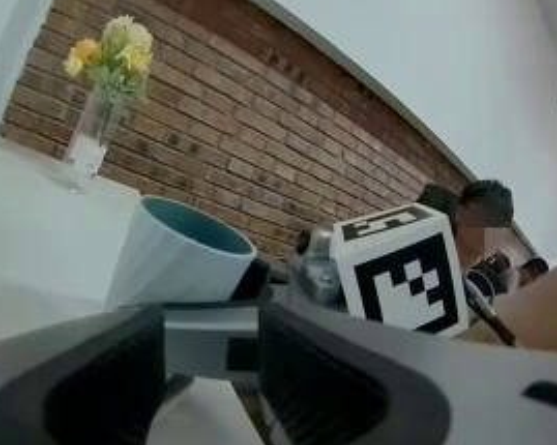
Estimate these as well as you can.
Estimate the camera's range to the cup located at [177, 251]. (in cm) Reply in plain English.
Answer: The camera is separated from the cup located at [177, 251] by 15.6 centimeters.
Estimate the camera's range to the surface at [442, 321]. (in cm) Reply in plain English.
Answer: The camera is separated from the surface at [442, 321] by 16.2 centimeters.
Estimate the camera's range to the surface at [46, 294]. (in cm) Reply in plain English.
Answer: The camera is separated from the surface at [46, 294] by 21.7 centimeters.
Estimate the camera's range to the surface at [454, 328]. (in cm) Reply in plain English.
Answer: The camera is separated from the surface at [454, 328] by 16.2 centimeters.
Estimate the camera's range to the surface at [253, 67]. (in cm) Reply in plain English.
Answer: The camera is separated from the surface at [253, 67] by 95.7 centimeters.
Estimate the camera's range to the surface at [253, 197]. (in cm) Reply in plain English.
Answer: The camera is separated from the surface at [253, 197] by 114.0 centimeters.
